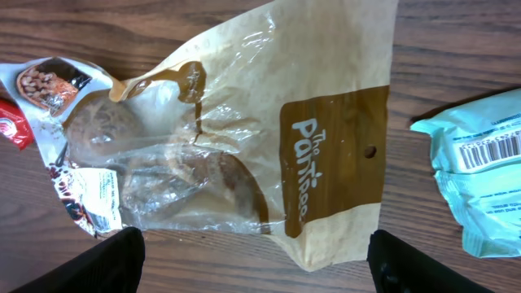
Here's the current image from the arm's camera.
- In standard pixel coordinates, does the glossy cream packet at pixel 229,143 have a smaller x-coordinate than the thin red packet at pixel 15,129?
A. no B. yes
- A
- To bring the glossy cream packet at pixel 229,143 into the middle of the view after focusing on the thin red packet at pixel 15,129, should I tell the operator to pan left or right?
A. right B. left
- A
